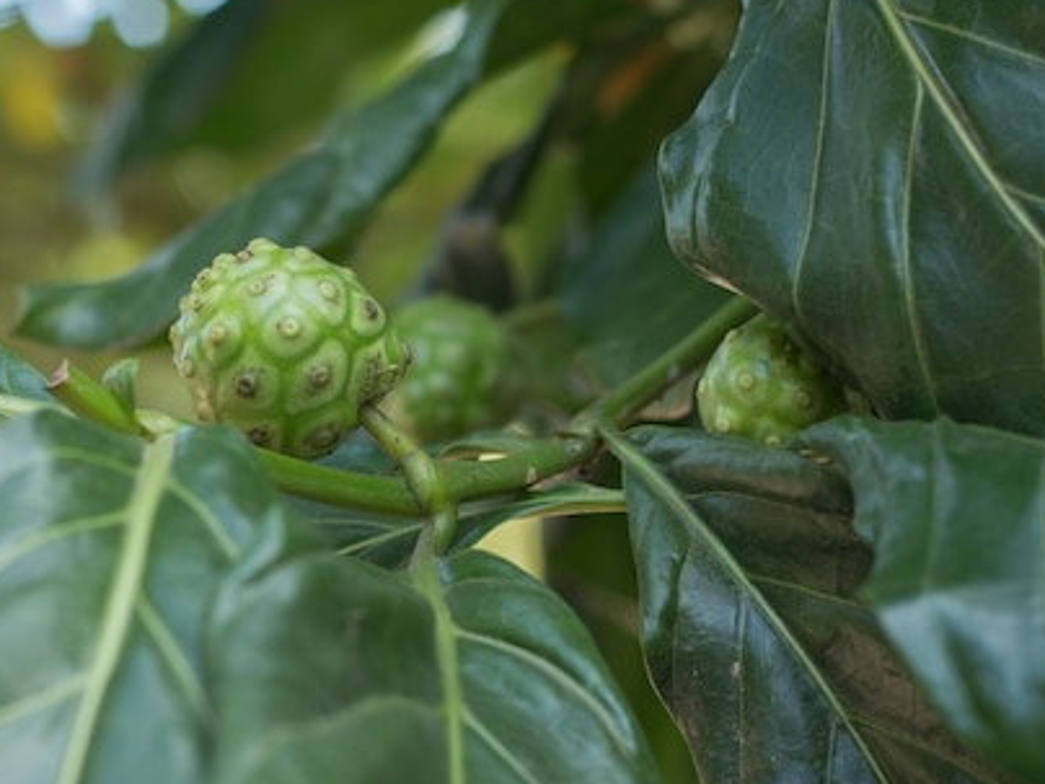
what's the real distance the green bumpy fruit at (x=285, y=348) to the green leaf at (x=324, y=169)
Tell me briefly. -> Estimated: 14.5 centimetres.
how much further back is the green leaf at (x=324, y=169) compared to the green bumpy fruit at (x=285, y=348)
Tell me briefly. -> 13.8 centimetres behind.
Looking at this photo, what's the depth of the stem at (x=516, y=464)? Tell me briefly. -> Roughly 49.1 centimetres from the viewpoint.
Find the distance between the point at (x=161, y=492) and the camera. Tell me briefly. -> Approximately 42.6 centimetres.
